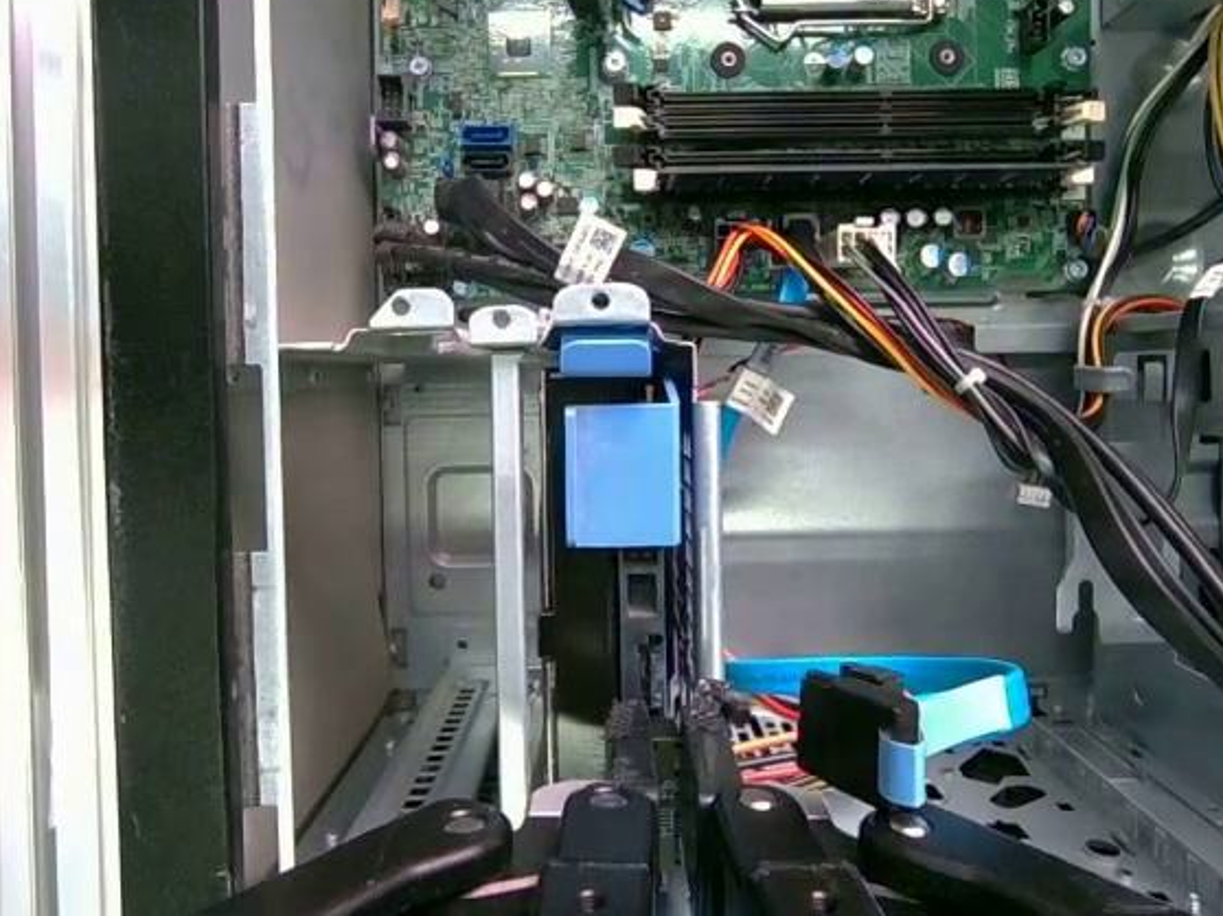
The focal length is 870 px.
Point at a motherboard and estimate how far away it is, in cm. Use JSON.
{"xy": [678, 51], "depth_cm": 29.5}
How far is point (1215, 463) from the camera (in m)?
0.30
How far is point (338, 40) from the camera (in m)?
0.26
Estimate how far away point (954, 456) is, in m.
0.32
